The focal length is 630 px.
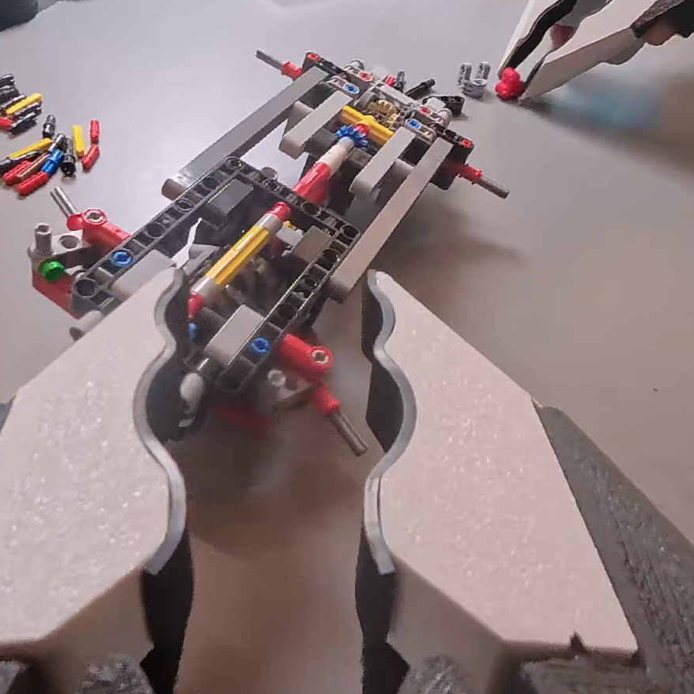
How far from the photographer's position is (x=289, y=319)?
17.6 cm

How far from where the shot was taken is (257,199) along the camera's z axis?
0.20 meters

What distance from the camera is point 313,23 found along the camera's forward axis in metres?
0.42

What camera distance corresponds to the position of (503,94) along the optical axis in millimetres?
386

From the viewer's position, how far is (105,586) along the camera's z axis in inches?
2.59

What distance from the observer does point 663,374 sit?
0.27 meters

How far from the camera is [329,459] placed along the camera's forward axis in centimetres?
21.6

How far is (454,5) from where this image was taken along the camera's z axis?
1.541 feet

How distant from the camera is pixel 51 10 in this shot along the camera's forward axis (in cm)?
38.9
